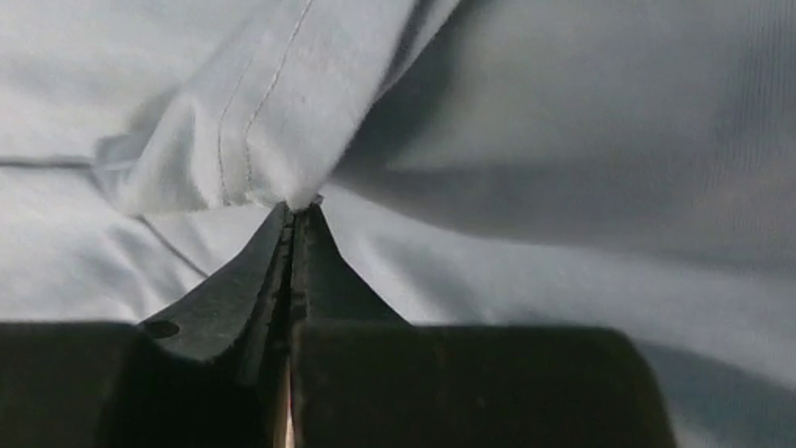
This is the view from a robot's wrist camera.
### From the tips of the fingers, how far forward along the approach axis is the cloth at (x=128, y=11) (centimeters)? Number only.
7.4

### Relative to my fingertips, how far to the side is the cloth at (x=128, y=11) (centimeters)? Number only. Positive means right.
-5.6

